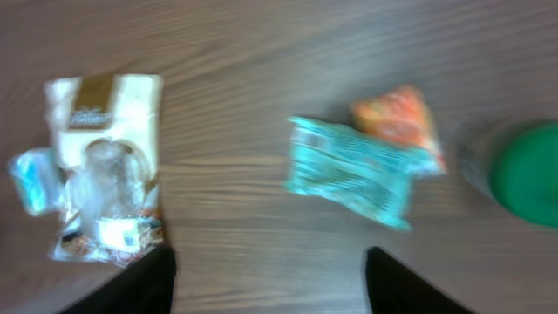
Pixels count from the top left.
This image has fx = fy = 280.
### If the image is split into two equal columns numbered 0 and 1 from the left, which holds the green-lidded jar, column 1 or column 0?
column 1

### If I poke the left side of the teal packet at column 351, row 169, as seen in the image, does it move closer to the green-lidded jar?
yes

